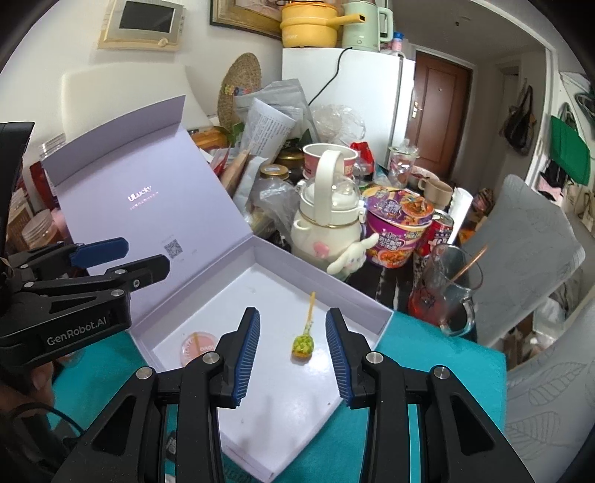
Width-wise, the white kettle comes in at eighty-two millimetres.
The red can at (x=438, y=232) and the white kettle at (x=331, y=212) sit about two hundred fifty-three millimetres from each other.
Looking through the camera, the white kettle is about two hundred fifty-five millimetres away.
